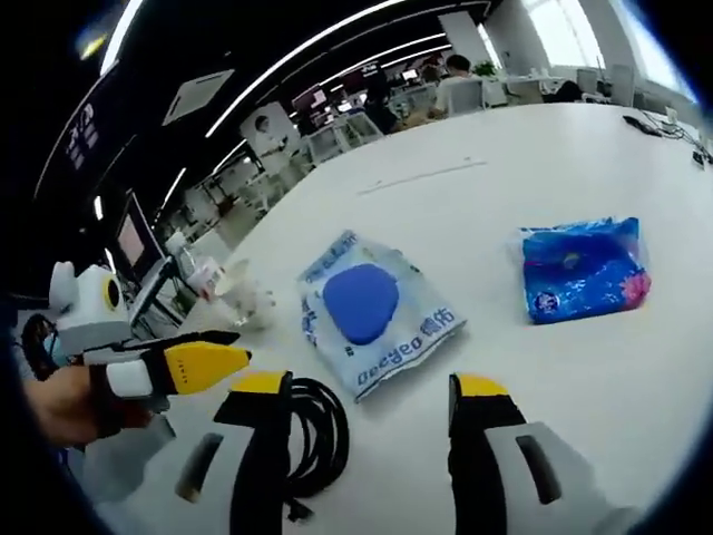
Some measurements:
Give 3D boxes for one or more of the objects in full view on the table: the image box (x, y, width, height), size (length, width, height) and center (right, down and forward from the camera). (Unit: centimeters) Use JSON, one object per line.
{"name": "white and blue package", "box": [297, 231, 169, 170], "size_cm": [20.6, 13.0, 2.1], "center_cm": [0.0, 3.3, 24.2]}

